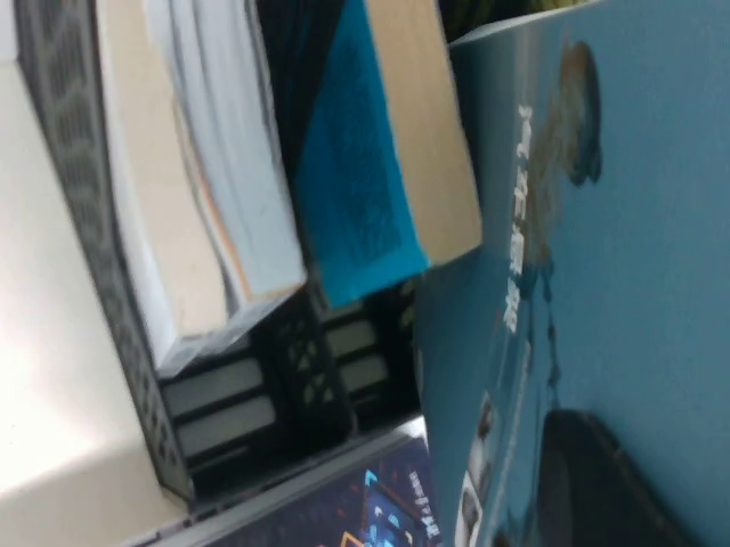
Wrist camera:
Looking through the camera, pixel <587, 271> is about 0.113 metres away.
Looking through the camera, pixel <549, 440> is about 0.107 metres away.
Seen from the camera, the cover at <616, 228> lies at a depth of 0.104 metres.
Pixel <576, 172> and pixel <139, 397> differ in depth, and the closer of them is pixel <576, 172>.
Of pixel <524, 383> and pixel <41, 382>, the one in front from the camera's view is pixel <524, 383>.
